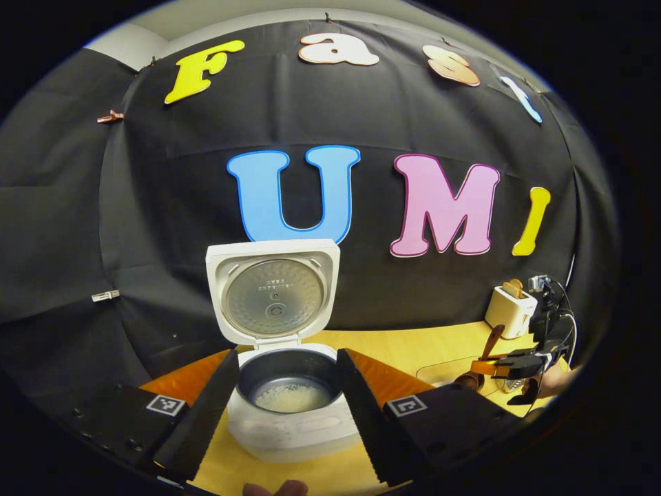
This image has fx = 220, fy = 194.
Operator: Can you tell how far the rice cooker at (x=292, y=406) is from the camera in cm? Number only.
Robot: 35
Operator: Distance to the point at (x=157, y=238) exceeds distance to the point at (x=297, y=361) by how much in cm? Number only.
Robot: 13
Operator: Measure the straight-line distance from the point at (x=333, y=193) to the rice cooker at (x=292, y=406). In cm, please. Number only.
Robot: 57
